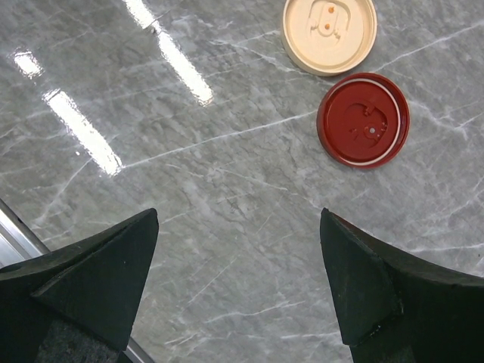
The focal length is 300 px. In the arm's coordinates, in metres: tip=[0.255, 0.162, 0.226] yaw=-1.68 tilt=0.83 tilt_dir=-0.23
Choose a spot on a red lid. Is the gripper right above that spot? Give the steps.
Red lid: at (364, 113)
Where the gripper would land: (222, 185)
Offset right in the image ≈ 0.179 m
Offset up in the image ≈ 0.091 m
Image right, in the arm's axes = (cos(yaw), sin(yaw)) = (cos(-1.68), sin(-1.68)) = (-0.109, -0.994)
Image up, in the arm's axes = (-sin(yaw), cos(yaw)) = (0.994, -0.109)
Move = offset right × image right + offset up × image up = 0.179 × (-0.109, -0.994) + 0.091 × (0.994, -0.109) = (0.071, -0.188) m
Target = tip + move = (0.255, 0.162) + (0.071, -0.188) = (0.326, -0.026) m
Distance to move = √(0.071² + (-0.188)²) = 0.201 m
Lined up (within 0.02 m)? 0.201 ≥ 0.02, so no
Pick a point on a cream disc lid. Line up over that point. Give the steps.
Cream disc lid: at (328, 35)
Where the gripper would land: (222, 185)
Offset right in the image ≈ 0.131 m
Offset up in the image ≈ 0.185 m
Image right, in the arm's axes = (cos(yaw), sin(yaw)) = (cos(-1.68), sin(-1.68)) = (-0.109, -0.994)
Image up, in the arm's axes = (-sin(yaw), cos(yaw)) = (0.994, -0.109)
Move = offset right × image right + offset up × image up = 0.131 × (-0.109, -0.994) + 0.185 × (0.994, -0.109) = (0.170, -0.150) m
Target = tip + move = (0.255, 0.162) + (0.170, -0.150) = (0.425, 0.012) m
Distance to move = √(0.170² + (-0.150)²) = 0.227 m
Lined up before moving (within 0.02 m)? 0.227 ≥ 0.02, so no
